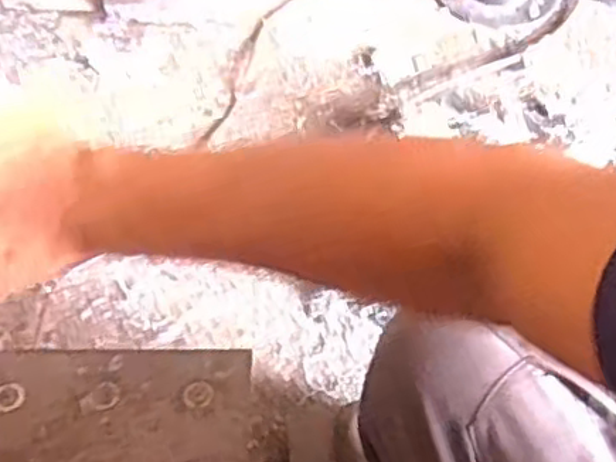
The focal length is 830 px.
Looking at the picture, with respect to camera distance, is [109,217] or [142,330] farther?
[142,330]

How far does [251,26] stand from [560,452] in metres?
1.314

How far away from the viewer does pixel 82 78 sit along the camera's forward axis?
5.122ft

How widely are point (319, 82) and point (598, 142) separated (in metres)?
0.529

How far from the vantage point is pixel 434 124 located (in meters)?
1.406

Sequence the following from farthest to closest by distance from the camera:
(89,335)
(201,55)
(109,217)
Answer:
(201,55), (89,335), (109,217)

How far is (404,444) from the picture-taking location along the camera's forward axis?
524 mm

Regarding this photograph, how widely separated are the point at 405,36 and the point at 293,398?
804mm

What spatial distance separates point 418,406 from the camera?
20.25 inches

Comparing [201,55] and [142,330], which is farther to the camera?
[201,55]

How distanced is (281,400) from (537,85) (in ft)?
2.599

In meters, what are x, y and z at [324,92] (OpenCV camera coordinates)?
(0.034, -0.258, 1.556)

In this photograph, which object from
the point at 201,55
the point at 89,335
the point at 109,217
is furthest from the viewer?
the point at 201,55

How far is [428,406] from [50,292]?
0.913 meters

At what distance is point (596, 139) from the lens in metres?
1.440

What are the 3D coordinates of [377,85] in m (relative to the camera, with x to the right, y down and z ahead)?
(0.130, -0.269, 1.530)

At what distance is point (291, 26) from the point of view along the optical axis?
1.653 m

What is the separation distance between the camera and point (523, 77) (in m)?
1.558

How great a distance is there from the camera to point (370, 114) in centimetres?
151.4

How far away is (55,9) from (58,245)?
129.8 centimetres

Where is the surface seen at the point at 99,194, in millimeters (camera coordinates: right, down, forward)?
(-103, -18, 433)

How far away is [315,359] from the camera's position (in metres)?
1.238

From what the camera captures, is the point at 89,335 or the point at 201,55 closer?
the point at 89,335
